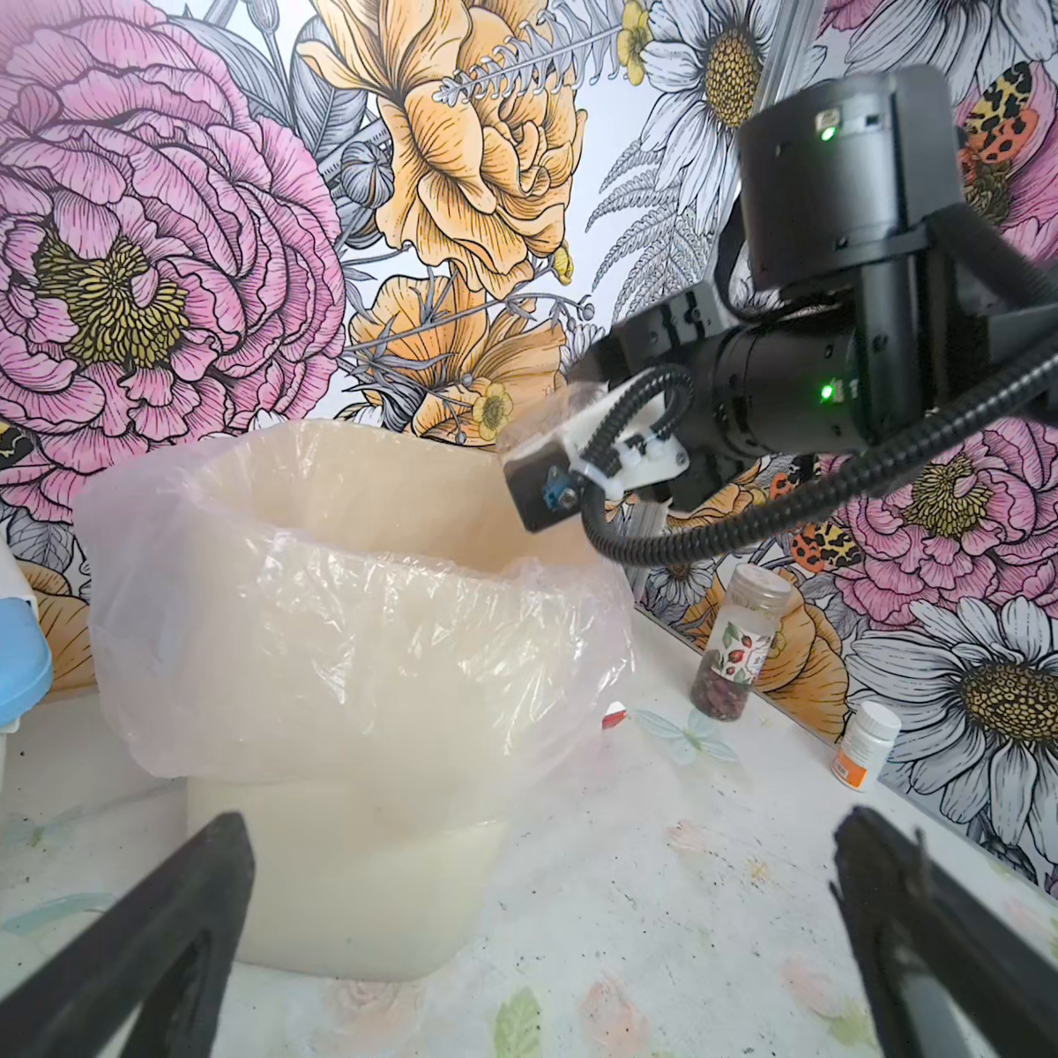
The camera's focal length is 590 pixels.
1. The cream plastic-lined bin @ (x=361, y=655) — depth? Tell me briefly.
From the viewpoint of this photo, the cream plastic-lined bin @ (x=361, y=655) is 9.6 inches away.
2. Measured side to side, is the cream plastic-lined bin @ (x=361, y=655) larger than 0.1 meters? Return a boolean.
true
